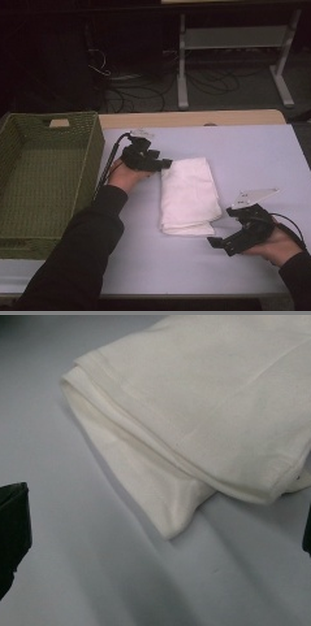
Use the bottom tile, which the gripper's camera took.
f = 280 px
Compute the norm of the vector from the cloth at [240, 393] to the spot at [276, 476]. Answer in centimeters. 5.8
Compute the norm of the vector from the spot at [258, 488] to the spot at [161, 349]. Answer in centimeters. 11.0
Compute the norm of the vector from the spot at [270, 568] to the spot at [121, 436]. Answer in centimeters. 10.0
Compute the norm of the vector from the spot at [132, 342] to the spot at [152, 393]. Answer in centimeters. 4.3
